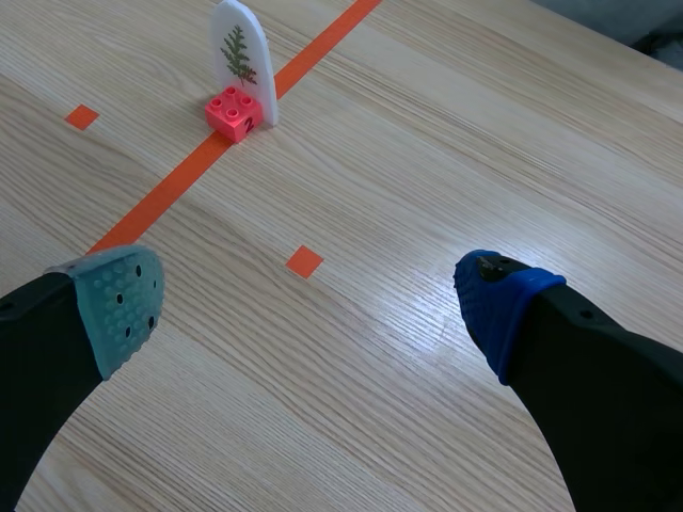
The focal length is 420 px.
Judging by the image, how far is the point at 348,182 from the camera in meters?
0.328

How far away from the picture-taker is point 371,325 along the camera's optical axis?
0.280m

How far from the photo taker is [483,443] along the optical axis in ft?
0.840

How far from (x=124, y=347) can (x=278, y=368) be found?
0.165 m

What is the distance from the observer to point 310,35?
397 millimetres

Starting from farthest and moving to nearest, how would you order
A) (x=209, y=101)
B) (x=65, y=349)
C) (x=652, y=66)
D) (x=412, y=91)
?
(x=652, y=66) > (x=412, y=91) > (x=209, y=101) > (x=65, y=349)

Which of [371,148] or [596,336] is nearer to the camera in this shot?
[596,336]

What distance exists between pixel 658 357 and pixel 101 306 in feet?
0.352

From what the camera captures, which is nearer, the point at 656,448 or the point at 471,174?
the point at 656,448

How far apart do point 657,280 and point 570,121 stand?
162 mm

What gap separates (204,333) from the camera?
0.265m

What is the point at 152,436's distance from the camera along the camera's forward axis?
23.6 cm

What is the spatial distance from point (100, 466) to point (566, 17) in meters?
0.625

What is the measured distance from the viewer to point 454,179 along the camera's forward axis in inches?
13.42

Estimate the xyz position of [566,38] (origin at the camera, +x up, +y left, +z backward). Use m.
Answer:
(0.230, -0.232, -0.440)

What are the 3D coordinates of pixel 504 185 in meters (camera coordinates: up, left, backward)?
(0.057, -0.129, -0.345)

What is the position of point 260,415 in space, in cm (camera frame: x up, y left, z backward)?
(-9.6, 5.2, -24.8)

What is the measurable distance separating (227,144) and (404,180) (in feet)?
0.471

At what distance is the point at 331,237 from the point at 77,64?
0.874 ft

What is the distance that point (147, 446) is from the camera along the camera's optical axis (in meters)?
0.234

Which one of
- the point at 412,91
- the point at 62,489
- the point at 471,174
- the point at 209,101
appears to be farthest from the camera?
the point at 412,91

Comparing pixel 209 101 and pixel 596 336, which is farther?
pixel 209 101

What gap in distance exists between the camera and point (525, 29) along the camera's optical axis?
43.9 centimetres
